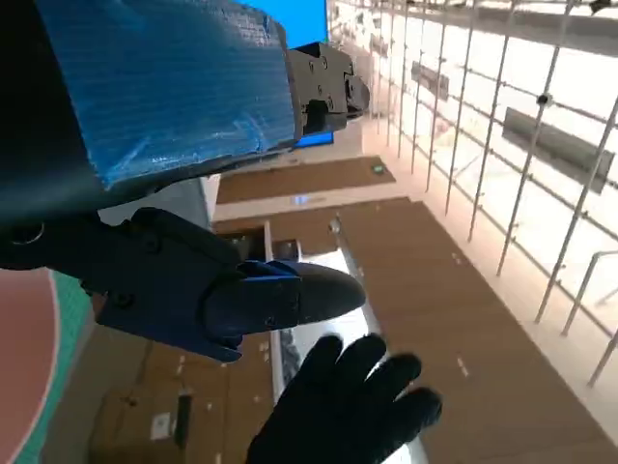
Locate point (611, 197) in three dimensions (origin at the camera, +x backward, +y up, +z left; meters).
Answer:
(-2.491, 0.245, -2.020)

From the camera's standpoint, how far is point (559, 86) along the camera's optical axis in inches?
113.14

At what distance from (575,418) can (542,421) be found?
0.177 m

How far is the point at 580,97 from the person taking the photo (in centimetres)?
271.4

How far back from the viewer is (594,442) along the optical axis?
6.130 ft

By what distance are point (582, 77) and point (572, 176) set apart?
69.6cm

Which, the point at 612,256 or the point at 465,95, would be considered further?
the point at 465,95

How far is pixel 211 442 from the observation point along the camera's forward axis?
202.0cm

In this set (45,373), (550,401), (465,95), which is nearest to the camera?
(45,373)

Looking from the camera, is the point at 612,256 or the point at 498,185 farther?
the point at 498,185

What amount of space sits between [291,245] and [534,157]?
223.3 cm

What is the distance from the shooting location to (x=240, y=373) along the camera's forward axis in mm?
2357

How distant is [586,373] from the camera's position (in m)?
2.258

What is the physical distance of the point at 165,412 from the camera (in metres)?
2.160

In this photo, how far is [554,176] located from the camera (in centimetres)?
293.9

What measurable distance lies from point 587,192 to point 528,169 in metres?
0.619

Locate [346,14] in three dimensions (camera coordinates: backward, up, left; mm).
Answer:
(-5000, 2918, -510)

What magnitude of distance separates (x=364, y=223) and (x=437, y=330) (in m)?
1.392

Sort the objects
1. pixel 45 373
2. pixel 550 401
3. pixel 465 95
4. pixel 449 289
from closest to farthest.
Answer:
1. pixel 45 373
2. pixel 550 401
3. pixel 449 289
4. pixel 465 95

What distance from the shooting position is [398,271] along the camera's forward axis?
10.062ft

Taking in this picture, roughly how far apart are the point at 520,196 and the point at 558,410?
187.6cm

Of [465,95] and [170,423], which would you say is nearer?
[170,423]

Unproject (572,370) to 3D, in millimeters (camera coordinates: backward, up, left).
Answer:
(-2292, -832, -1616)
